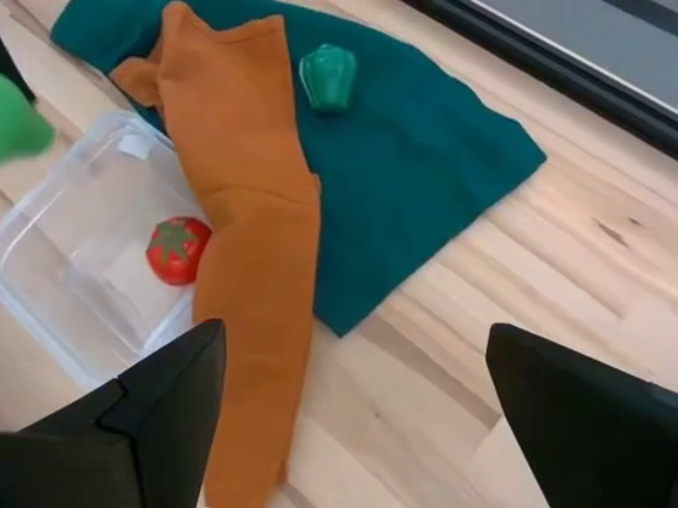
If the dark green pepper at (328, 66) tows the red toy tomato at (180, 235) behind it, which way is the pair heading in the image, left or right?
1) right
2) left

1) right

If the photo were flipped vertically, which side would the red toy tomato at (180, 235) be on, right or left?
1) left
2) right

1) left

